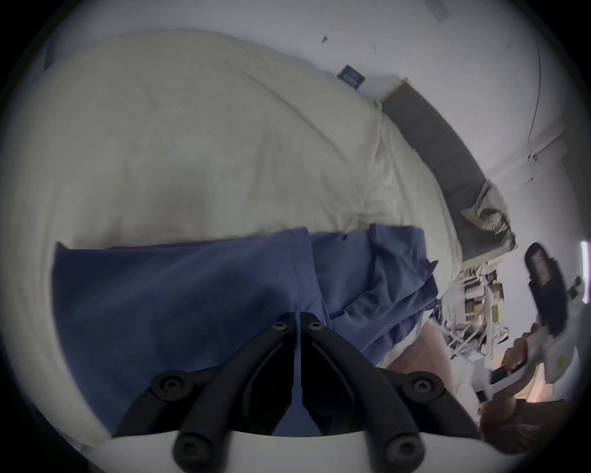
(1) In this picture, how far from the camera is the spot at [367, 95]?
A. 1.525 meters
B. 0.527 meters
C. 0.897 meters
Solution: C.
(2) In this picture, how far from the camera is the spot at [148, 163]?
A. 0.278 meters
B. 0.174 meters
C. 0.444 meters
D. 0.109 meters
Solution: D.
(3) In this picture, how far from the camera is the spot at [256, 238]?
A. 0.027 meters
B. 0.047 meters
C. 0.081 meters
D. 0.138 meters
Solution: D.
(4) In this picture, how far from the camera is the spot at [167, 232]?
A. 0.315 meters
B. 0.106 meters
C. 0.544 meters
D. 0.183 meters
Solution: B.
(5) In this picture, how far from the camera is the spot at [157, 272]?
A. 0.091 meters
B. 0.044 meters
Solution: A.
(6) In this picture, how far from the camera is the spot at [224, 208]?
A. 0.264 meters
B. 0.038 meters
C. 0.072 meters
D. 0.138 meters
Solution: D.
